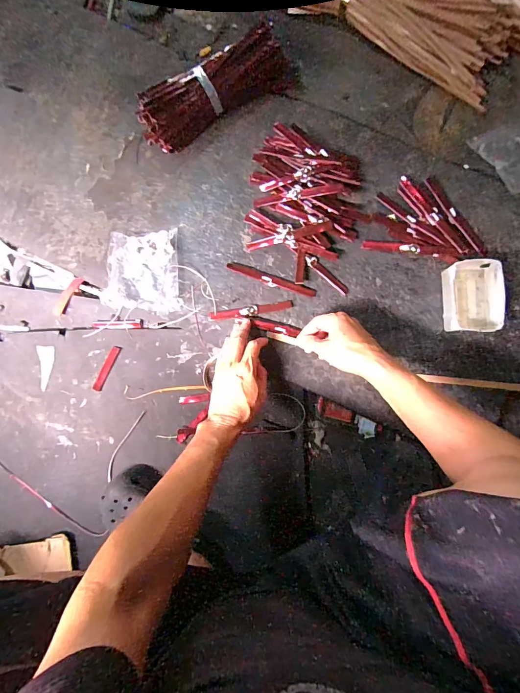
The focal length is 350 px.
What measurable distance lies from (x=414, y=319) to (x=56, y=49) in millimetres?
815

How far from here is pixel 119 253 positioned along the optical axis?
59.6 cm

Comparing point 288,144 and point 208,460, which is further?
point 288,144

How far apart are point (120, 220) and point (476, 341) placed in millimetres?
625

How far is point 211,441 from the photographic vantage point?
428mm

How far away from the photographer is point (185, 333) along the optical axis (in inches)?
23.43

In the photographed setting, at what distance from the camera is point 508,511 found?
8.19 inches

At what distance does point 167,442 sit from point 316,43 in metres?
0.734

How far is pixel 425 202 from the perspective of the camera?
21.21 inches

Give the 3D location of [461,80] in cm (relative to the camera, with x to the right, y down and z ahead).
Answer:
(33.2, -43.7, 57.5)

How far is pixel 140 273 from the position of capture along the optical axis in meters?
0.592

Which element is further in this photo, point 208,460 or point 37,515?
point 37,515

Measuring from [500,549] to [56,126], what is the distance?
869 millimetres

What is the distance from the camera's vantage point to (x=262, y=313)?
0.575 meters

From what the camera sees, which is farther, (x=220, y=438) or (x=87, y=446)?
(x=87, y=446)

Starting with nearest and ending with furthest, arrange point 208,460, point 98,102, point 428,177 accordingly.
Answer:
point 208,460, point 428,177, point 98,102

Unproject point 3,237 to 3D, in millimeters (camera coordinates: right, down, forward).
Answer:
(-479, -204, 653)

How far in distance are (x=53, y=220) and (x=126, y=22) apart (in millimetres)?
398

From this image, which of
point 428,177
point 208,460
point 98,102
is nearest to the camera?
point 208,460

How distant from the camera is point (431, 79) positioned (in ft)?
1.925

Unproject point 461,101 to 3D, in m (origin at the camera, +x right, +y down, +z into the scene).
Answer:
(0.334, -0.407, 0.580)

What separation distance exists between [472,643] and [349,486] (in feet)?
1.198

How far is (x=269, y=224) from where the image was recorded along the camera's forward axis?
575 mm
